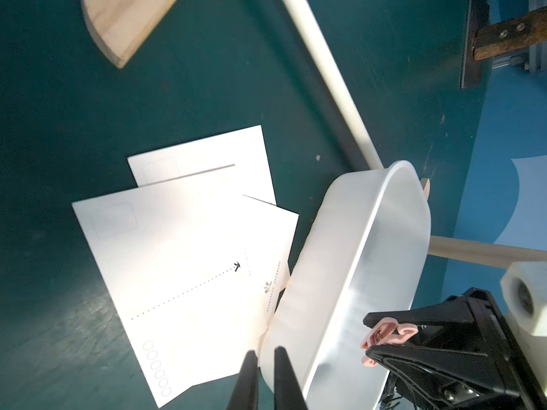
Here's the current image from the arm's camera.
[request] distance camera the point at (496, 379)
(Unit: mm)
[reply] ~151 millimetres
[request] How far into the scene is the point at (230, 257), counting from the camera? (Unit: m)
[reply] ~0.178 metres
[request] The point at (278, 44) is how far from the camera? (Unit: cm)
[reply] ~18.3 centimetres
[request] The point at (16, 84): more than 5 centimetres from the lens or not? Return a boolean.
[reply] true
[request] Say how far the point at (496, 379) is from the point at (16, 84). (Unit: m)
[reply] ~0.309 metres
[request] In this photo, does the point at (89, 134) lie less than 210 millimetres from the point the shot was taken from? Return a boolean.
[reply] true
